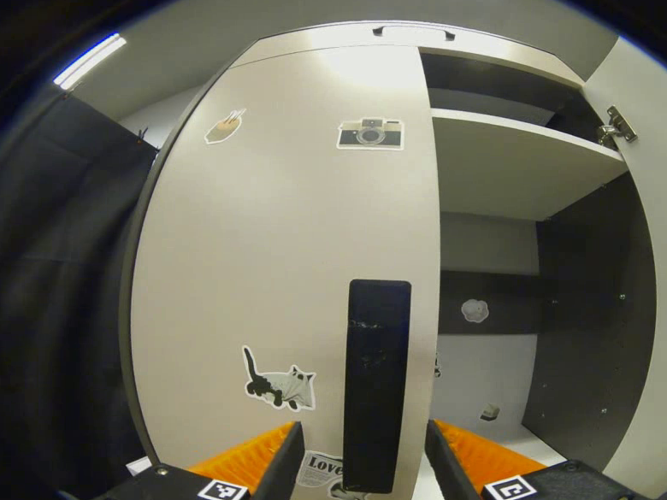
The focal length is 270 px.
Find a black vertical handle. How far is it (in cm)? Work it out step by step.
Position in the image: (380, 297)
Edges: (344, 384), (404, 387)
Size in pixels = sqrt((404 - 344)^2 + (387 - 384)^2) = 60 px
Actual size: about 3.4 cm
Distance from the camera = focal length * actual size / size in pixels = 270 * 3.4 / 60 = 15.3 cm
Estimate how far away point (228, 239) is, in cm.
16.7
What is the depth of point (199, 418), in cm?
15.8
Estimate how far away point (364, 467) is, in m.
0.143
